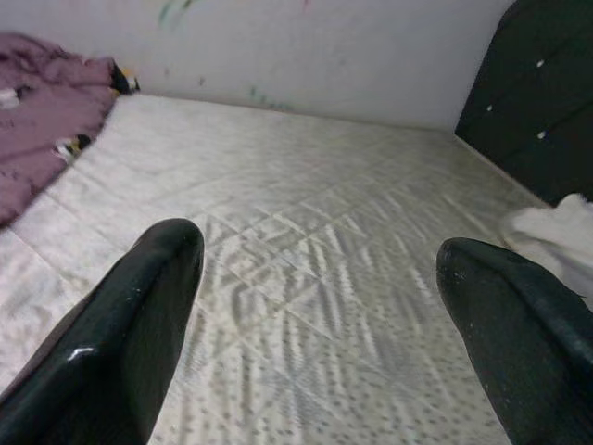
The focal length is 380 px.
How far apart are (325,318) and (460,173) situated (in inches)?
33.07

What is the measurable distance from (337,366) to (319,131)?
3.109 ft

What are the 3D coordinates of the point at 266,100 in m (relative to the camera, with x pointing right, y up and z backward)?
(-0.120, 0.451, -1.414)

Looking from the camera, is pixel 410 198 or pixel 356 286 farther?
pixel 410 198

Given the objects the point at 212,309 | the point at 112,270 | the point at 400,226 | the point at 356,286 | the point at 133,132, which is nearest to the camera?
the point at 112,270

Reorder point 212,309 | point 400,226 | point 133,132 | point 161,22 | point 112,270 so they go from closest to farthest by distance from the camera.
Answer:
point 112,270
point 212,309
point 400,226
point 133,132
point 161,22

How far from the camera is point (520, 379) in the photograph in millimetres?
69

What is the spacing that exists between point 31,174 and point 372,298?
0.704 m

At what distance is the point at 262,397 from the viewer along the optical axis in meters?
0.469

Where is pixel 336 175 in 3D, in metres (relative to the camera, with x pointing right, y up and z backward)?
(0.106, 0.125, -1.043)

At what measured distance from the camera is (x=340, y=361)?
1.751ft

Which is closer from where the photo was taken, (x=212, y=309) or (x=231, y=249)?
(x=212, y=309)

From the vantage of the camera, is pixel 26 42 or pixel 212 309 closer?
pixel 212 309

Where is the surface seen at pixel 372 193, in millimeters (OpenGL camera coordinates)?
(192, 72, -989)

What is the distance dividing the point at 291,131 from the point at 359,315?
809mm

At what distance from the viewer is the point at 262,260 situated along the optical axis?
2.251ft

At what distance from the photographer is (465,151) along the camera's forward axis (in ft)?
4.598

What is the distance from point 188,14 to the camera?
123.4cm

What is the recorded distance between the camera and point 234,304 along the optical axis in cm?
58.9

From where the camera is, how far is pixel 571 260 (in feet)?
2.364

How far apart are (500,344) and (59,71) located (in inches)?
55.91

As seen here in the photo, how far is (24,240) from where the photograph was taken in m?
0.634

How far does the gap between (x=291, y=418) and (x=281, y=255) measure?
1.016 feet
